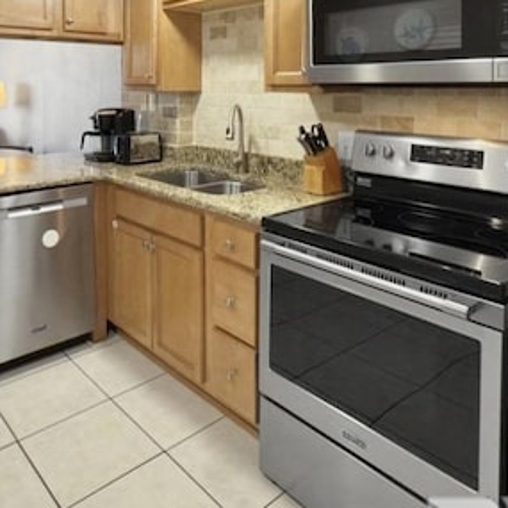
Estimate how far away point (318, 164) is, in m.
2.484
